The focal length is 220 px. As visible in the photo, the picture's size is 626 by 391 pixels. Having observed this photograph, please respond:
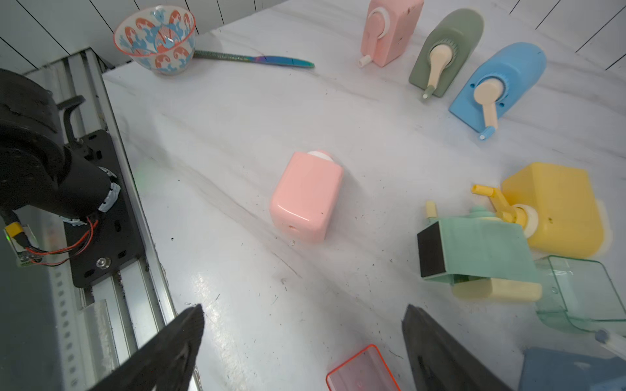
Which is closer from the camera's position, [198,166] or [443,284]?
[443,284]

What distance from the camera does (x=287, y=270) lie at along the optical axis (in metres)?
0.239

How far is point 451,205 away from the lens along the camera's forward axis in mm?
266

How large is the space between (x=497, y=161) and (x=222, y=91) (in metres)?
0.406

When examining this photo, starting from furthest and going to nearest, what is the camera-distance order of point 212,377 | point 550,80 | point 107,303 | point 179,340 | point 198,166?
point 550,80 → point 198,166 → point 107,303 → point 212,377 → point 179,340

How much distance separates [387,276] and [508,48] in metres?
0.284

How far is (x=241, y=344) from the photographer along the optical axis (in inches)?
8.36

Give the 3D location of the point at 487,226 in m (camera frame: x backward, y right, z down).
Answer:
(-0.199, 0.168, 0.027)

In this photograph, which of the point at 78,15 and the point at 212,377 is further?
the point at 78,15

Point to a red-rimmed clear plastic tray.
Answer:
(363, 369)

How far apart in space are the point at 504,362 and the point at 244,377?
24.2 cm

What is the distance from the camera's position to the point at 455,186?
276mm

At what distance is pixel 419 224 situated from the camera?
0.257 metres

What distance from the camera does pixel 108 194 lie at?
0.256 metres

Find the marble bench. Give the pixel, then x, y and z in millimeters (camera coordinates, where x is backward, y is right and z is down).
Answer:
(237, 118), at (-326, -99, -106)

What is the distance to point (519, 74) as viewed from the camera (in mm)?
240

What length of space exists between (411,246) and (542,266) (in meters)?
0.121

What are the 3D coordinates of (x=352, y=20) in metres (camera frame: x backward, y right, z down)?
(-0.421, 0.095, -0.314)

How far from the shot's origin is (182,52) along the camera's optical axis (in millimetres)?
332
